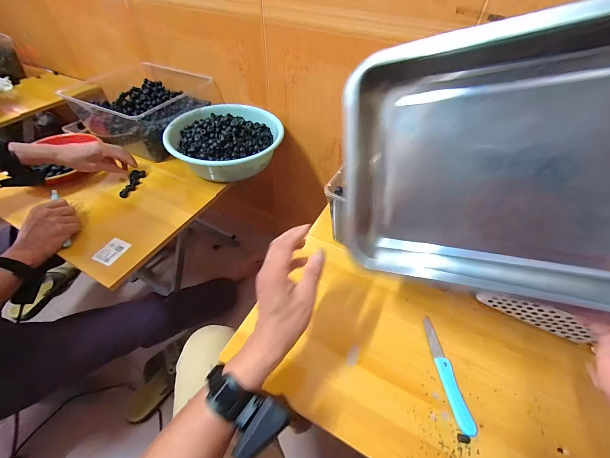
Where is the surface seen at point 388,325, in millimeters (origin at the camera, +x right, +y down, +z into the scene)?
(145, 168, 465)

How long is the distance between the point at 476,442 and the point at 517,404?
0.091 metres

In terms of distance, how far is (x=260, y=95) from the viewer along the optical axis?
77.5 cm

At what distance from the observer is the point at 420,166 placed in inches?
13.01

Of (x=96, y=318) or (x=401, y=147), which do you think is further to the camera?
(x=96, y=318)

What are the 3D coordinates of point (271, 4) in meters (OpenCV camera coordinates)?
(-0.078, -0.516, 0.615)

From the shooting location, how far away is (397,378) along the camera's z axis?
0.409 meters

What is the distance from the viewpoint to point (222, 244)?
1.232 meters

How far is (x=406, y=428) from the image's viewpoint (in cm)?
36.6

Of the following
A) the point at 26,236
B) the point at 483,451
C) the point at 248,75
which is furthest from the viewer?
the point at 248,75

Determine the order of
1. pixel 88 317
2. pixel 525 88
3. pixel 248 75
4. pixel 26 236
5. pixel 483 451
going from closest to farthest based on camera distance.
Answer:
1. pixel 525 88
2. pixel 483 451
3. pixel 26 236
4. pixel 88 317
5. pixel 248 75

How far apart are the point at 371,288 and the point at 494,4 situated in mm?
524

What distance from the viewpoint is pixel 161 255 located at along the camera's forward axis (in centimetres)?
109.7

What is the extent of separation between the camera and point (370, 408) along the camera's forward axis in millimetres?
378

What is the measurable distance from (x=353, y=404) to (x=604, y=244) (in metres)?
0.343

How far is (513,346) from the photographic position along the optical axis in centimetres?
44.1

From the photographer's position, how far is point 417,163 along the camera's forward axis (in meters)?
0.331

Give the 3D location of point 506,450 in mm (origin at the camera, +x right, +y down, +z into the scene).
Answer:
(270, 297, 358)

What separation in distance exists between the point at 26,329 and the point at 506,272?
2.728 feet

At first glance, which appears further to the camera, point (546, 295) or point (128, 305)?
point (128, 305)

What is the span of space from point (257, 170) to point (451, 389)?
0.603 m

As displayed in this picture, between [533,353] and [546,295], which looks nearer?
[546,295]

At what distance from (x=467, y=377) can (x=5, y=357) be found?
844mm
